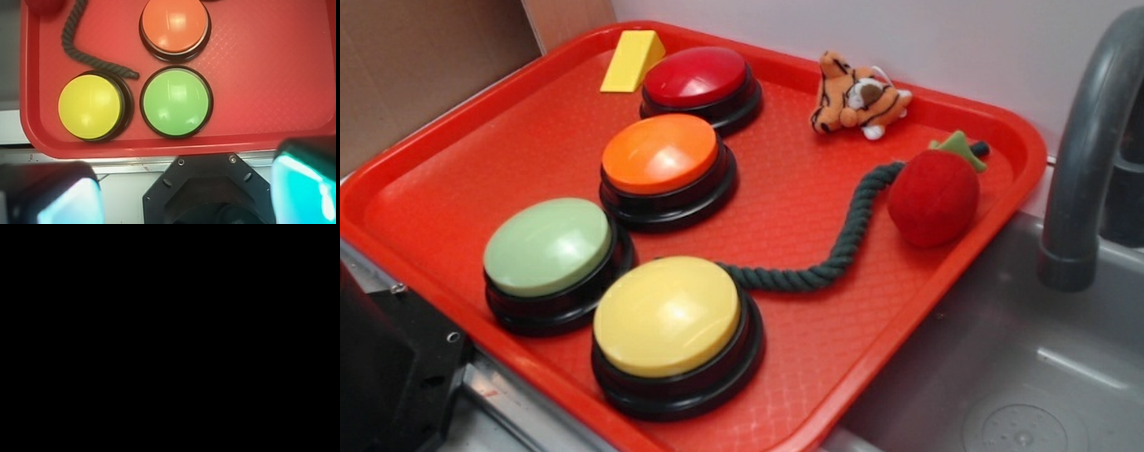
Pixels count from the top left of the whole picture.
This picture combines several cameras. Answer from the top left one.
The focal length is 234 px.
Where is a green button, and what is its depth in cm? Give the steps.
Location: (176, 102)
Edges: (140, 102), (212, 102)
Size in pixels = 212 − 140 = 72 px
True size ≈ 7.8 cm
Distance = focal length × true size / size in pixels = 234 × 7.8 / 72 = 25.4 cm
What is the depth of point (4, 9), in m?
0.289
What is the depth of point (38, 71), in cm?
28.3
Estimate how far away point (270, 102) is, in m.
0.288
